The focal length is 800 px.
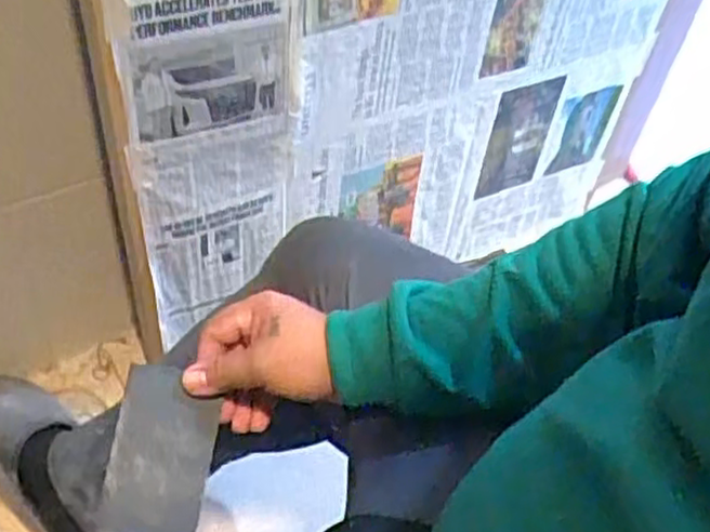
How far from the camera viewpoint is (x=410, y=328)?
0.517 m

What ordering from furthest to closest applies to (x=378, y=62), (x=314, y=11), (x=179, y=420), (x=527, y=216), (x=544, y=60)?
(x=527, y=216), (x=544, y=60), (x=378, y=62), (x=314, y=11), (x=179, y=420)

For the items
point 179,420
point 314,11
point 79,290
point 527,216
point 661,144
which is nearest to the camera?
point 179,420

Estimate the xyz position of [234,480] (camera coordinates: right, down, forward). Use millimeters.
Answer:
(-141, 251, 939)

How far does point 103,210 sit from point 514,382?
0.606 meters

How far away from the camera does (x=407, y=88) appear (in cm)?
83.0

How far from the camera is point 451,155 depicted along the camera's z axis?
3.090 ft

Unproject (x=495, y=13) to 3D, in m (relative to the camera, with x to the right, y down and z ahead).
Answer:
(0.144, -0.259, 0.816)

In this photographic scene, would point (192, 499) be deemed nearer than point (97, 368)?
Yes

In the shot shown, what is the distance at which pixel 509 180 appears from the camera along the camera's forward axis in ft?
3.399

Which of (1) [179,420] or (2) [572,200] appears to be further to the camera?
(2) [572,200]

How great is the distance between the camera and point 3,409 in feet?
3.043

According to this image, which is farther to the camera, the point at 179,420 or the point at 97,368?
the point at 97,368

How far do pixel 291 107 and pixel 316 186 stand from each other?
4.78 inches

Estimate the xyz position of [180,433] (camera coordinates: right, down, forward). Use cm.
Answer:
(-12.1, 11.6, 55.7)

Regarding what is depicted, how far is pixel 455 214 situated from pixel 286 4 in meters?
0.423

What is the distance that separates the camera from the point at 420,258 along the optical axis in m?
0.634

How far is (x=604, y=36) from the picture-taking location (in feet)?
3.047

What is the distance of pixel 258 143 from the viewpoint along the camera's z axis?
2.551 feet

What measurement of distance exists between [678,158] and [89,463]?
145.4cm

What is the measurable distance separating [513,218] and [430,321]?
25.29 inches

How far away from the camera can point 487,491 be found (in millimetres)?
359

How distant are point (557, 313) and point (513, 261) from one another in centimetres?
5.2
